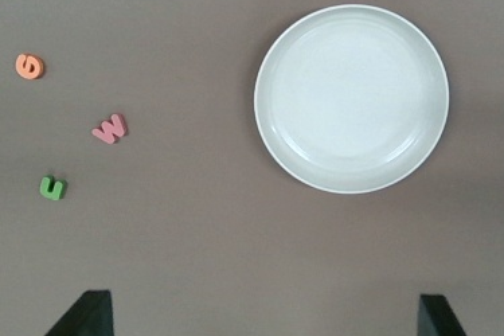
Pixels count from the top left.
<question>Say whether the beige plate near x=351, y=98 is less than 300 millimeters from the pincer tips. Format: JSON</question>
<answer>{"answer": false}</answer>
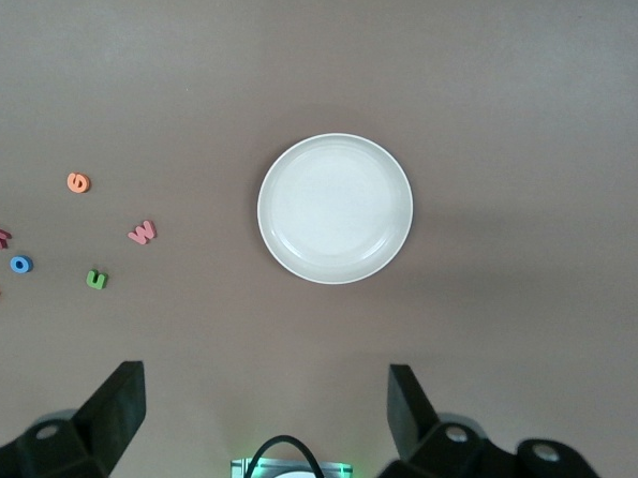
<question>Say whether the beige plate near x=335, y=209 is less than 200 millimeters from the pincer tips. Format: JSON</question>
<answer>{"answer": false}</answer>
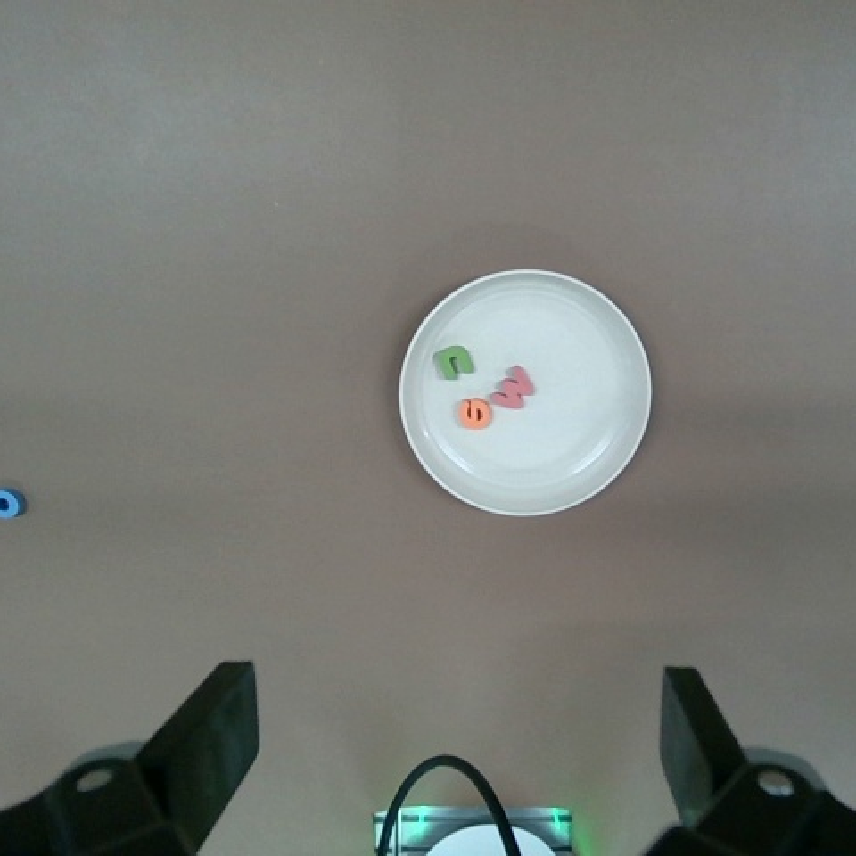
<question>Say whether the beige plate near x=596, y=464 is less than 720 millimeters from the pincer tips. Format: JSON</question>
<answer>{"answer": true}</answer>
